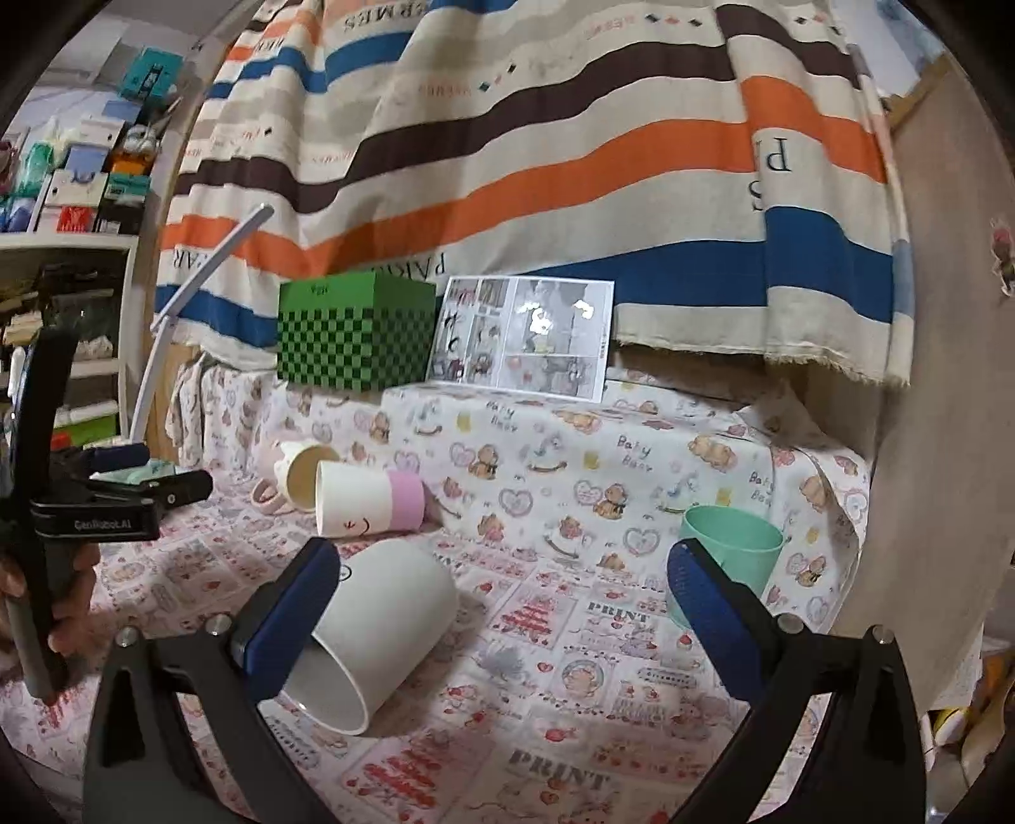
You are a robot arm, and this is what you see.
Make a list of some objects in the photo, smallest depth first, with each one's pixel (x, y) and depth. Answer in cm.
1. white mug: [396, 601], 18.8 cm
2. mint green mug: [748, 547], 28.5 cm
3. white mug: [351, 500], 34.3 cm
4. white mug: [288, 469], 37.4 cm
5. green checkered box: [355, 331], 39.6 cm

